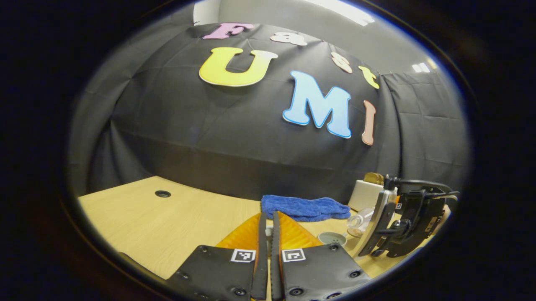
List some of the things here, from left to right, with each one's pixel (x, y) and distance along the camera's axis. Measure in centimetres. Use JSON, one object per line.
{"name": "yellow letter U", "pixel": [213, 71], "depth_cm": 45.0}
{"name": "blue towel", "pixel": [299, 209], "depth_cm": 40.9}
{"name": "blue letter M", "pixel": [307, 90], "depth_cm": 55.1}
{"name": "white box", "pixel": [364, 195], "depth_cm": 46.9}

